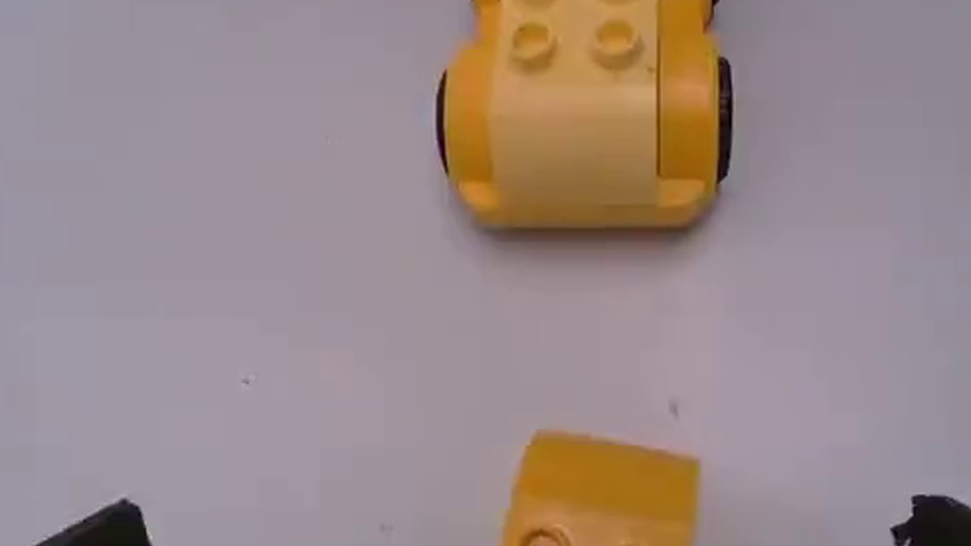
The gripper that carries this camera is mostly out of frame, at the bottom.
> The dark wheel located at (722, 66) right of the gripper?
Yes
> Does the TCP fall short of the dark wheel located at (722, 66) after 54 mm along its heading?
Yes
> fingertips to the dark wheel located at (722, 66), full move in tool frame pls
Right 39 mm; up 40 mm; forward 86 mm
